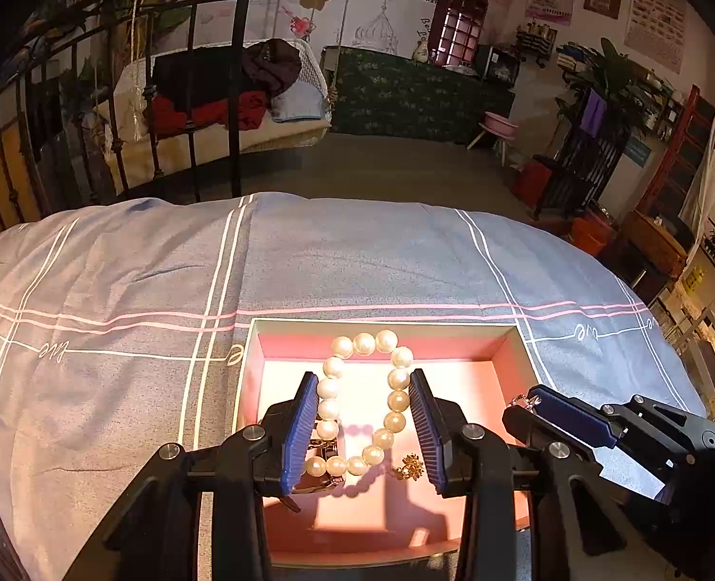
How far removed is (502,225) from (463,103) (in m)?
2.552

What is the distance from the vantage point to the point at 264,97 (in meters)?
1.145

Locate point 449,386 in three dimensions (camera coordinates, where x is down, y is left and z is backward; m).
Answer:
(0.077, -0.073, -0.218)

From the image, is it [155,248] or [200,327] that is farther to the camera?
[155,248]

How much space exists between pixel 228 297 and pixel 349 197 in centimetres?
126.9

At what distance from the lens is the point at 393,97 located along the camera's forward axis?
2.004 m

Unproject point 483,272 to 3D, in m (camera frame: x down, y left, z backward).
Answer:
(-0.023, -0.151, -0.328)

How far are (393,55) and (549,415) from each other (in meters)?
2.512

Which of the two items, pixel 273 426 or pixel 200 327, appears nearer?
pixel 273 426

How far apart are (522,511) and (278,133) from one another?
139.1cm

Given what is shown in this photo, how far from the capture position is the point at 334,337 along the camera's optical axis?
0.203 meters

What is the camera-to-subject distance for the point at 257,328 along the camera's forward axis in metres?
0.191

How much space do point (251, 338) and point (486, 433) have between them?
147 mm

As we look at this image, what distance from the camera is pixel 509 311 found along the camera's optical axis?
0.289 m

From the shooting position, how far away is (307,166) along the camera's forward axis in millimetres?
1638

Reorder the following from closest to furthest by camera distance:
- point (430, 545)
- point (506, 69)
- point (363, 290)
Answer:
point (430, 545)
point (363, 290)
point (506, 69)

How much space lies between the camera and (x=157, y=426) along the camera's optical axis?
6.46 inches

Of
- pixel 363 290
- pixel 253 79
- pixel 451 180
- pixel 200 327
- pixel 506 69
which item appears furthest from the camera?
pixel 506 69

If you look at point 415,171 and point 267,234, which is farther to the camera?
point 415,171

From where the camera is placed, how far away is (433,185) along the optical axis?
1.702 metres

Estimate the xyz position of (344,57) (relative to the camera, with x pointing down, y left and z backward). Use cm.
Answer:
(-172.0, 10.9, -165.2)

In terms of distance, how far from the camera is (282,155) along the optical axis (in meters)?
1.720

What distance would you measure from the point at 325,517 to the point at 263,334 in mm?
131
